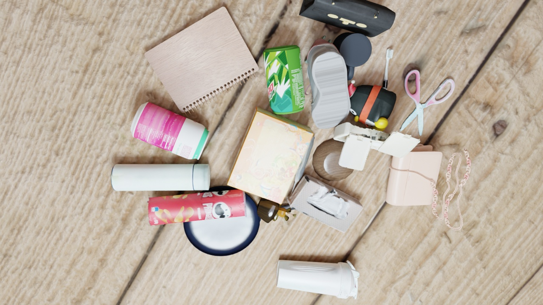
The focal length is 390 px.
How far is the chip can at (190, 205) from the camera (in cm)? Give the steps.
Opposite edges: (148, 212), (245, 202)
Physical size parallel to the image plane ~ 23.8 cm
Size in the image = sqrt((245 - 148)**2 + (212 - 202)**2) = 98 px
Distance from the camera = focal length * physical size / size in the image = 390 * 23.8 / 98 = 94.7 cm
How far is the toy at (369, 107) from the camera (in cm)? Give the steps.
Opposite edges: (349, 99), (396, 99)
Physical size parallel to the image plane ~ 10.9 cm
Size in the image = 396 - 349 = 47 px
Distance from the camera = focal length * physical size / size in the image = 390 * 10.9 / 47 = 90.4 cm
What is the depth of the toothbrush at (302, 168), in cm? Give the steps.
Opposite edges: (314, 136), (291, 194)
Physical size parallel to the image plane ~ 15.8 cm
Size in the image = sqrt((314 - 291)**2 + (194 - 136)**2) = 62 px
Distance from the camera = focal length * physical size / size in the image = 390 * 15.8 / 62 = 99.4 cm
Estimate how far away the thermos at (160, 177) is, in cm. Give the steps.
Opposite edges: (110, 177), (209, 177)
Physical size parallel to the image plane ~ 24.2 cm
Size in the image = 209 - 110 = 99 px
Distance from the camera = focal length * physical size / size in the image = 390 * 24.2 / 99 = 95.3 cm
